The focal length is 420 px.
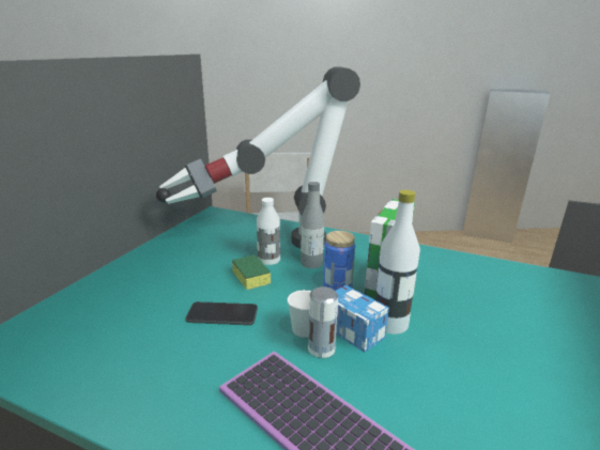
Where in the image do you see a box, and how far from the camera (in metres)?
[360,319], 0.800 metres

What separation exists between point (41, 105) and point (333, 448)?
2.909 feet

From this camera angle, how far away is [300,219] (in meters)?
1.228

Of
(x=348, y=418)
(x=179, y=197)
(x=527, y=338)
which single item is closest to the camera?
(x=348, y=418)

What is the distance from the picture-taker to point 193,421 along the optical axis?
0.661 m

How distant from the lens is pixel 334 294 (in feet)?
2.516

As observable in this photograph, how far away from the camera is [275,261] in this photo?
114.6 cm

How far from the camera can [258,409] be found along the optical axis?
2.180ft

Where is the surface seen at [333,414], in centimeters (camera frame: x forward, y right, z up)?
(66.3, 5.3, -30.4)

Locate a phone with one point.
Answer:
(221, 313)

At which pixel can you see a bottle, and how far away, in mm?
(399, 266), 811 mm

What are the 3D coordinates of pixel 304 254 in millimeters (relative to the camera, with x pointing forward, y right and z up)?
(1120, 11, -81)

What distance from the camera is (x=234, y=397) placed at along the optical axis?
0.692 m

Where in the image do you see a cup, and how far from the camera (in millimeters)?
(298, 313), 829 millimeters

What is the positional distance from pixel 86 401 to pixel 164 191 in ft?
1.899

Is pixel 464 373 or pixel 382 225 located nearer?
pixel 464 373

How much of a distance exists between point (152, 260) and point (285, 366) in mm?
576

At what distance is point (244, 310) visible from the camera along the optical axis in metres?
0.930

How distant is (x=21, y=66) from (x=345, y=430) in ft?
3.016

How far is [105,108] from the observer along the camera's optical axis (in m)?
1.045
